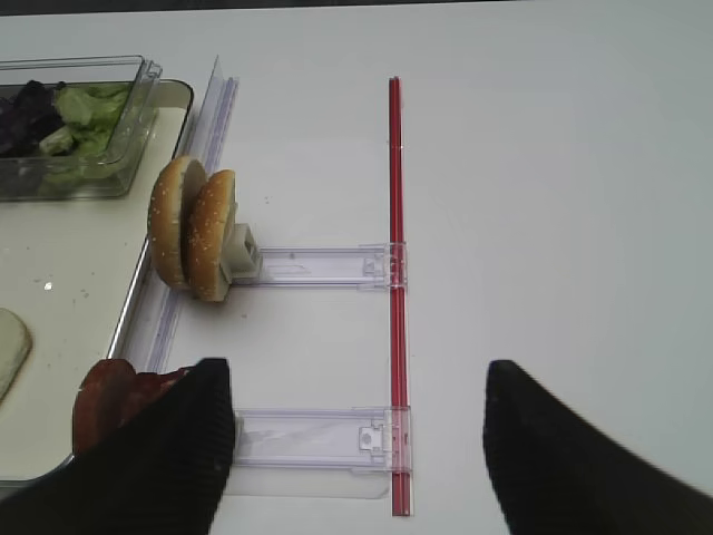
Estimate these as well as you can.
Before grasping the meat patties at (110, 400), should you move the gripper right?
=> No
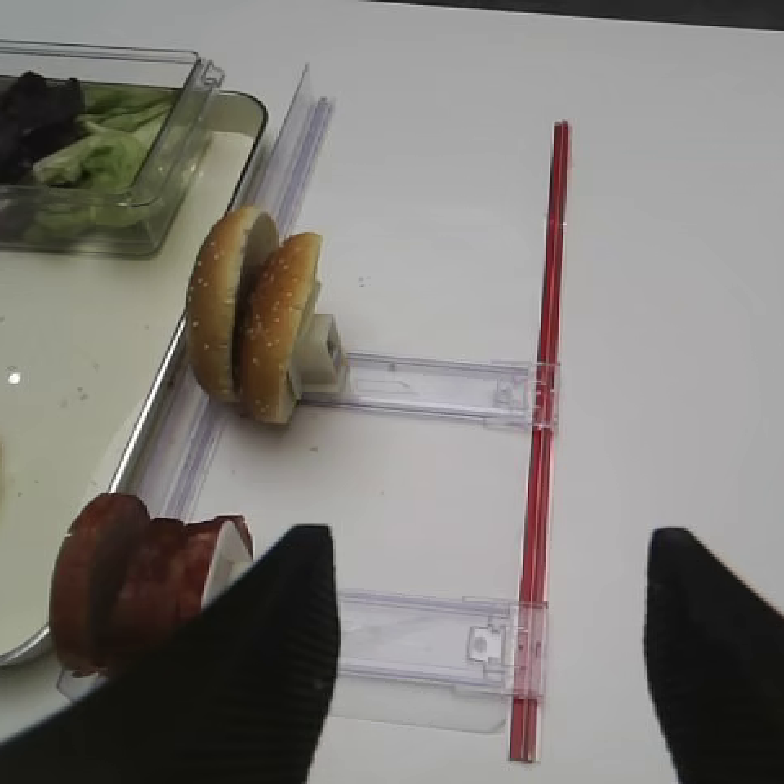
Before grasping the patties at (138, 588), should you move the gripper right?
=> No
